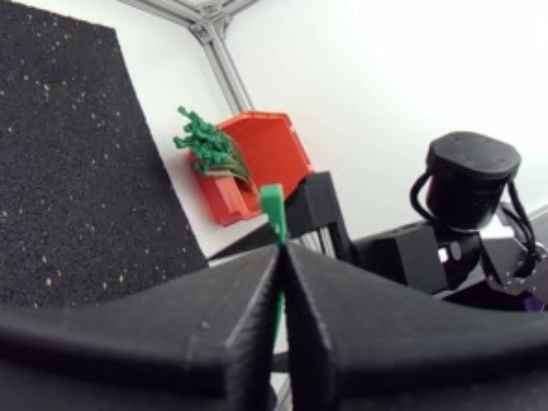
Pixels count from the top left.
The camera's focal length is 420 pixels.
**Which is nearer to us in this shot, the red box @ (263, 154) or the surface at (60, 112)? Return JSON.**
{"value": "surface at (60, 112)"}

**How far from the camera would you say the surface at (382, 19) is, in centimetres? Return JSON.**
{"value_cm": 79}

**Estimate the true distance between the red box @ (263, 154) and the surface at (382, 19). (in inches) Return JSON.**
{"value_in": 15}

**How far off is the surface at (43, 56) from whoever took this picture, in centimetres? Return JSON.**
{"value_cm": 40}

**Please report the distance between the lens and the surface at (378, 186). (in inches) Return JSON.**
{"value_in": 34}

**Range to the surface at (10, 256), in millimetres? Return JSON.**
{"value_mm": 292}

